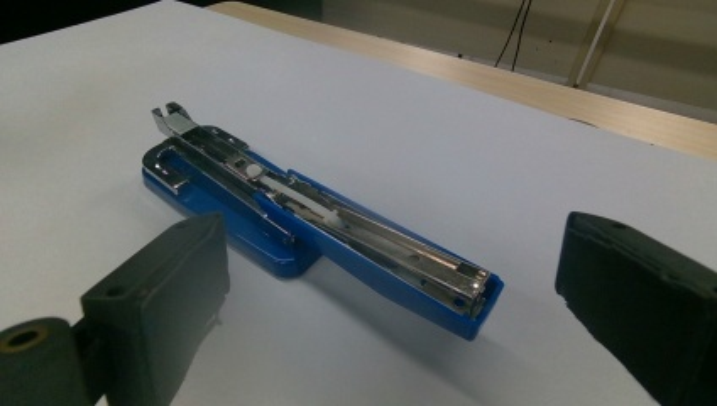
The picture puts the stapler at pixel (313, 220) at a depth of 16 cm.
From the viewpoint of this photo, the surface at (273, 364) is 15 cm away.
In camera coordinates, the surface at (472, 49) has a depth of 136 cm.
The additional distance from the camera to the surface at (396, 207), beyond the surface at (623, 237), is 14 cm.
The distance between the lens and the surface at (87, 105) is 30 cm.
